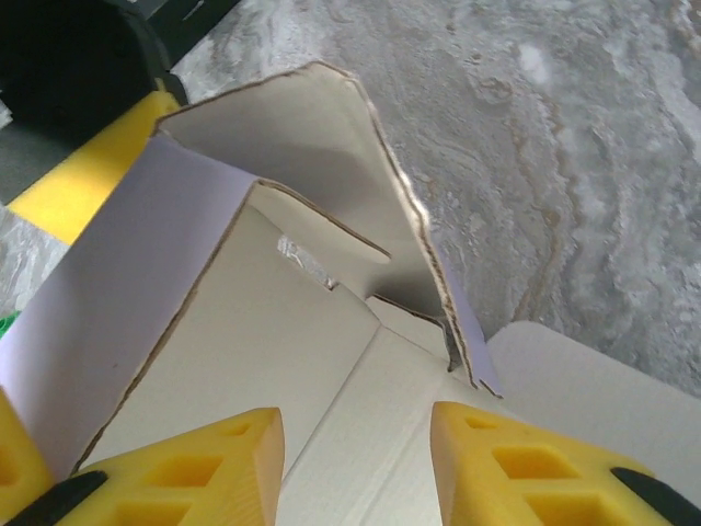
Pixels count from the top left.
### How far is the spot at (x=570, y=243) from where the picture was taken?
191 millimetres

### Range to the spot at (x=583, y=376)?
169 millimetres

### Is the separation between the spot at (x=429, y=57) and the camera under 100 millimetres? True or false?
False

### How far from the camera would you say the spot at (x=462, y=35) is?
266 millimetres

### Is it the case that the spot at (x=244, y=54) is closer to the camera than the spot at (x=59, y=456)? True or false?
False

